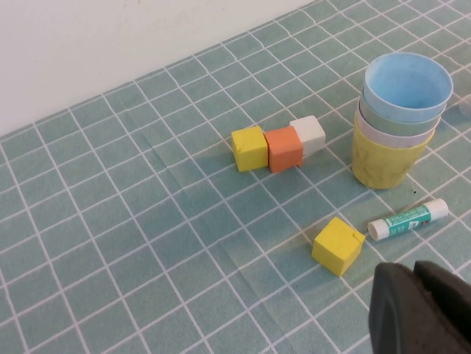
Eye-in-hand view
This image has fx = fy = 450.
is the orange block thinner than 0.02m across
no
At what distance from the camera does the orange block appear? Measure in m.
around 0.497m
